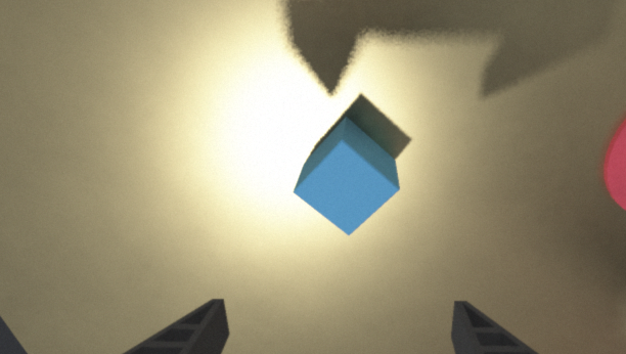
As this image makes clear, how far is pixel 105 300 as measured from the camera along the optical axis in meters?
0.328

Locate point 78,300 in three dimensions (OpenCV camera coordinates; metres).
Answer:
(-0.191, 0.102, 0.332)

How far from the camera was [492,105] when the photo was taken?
219 mm

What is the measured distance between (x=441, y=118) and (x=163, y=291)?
9.82 inches

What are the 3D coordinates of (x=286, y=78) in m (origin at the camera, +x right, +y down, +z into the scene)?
(-0.014, -0.057, 0.230)

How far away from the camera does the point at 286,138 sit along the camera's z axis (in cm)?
24.6

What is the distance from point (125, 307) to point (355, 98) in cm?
25.7

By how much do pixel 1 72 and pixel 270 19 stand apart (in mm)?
166

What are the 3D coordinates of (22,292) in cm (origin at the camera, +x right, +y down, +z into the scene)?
(-23.6, 9.6, 33.5)

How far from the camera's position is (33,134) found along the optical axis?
26.9cm

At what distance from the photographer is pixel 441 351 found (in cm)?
30.9

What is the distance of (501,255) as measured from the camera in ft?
0.857

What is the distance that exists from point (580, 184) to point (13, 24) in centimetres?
34.9

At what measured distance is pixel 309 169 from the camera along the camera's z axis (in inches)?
8.51

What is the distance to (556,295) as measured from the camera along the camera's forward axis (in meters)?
0.270

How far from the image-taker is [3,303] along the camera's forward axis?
34.3cm
